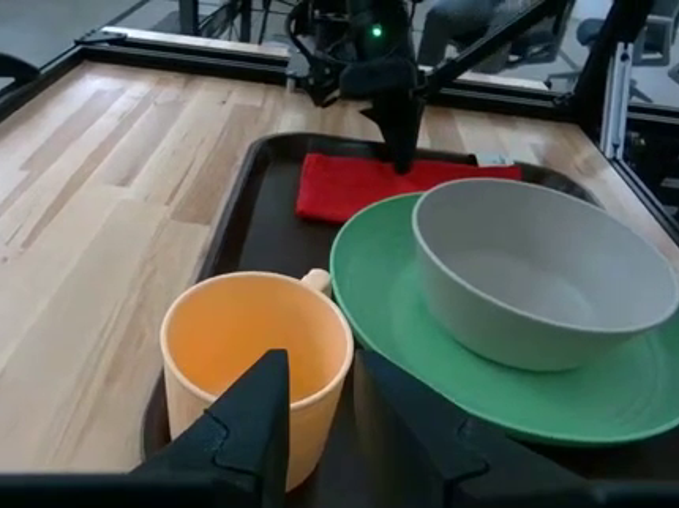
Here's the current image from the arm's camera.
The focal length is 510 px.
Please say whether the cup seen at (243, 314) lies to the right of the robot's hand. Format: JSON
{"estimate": false}

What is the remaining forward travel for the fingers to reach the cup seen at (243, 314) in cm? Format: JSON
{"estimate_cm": 15.1}

